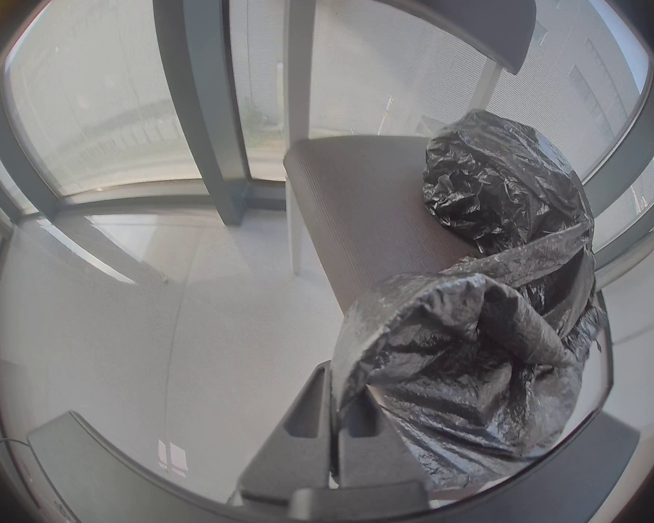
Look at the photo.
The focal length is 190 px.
viewer distance to the surface at 208,314 ... 490 millimeters
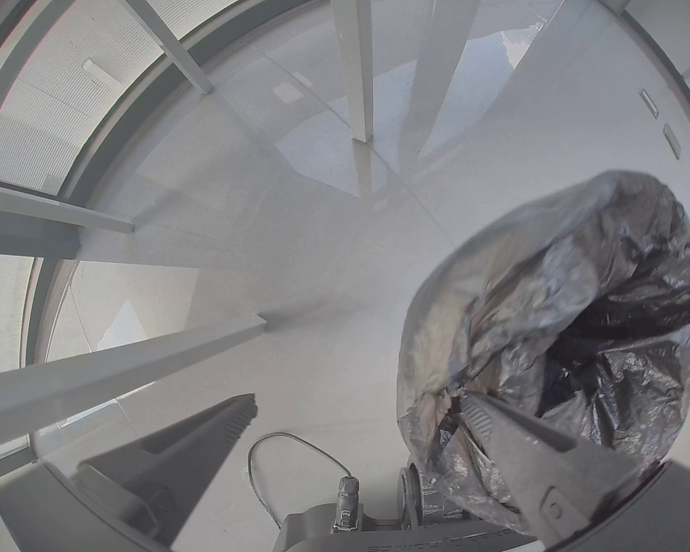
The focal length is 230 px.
viewer distance to the surface at 270,110 ... 339 millimeters
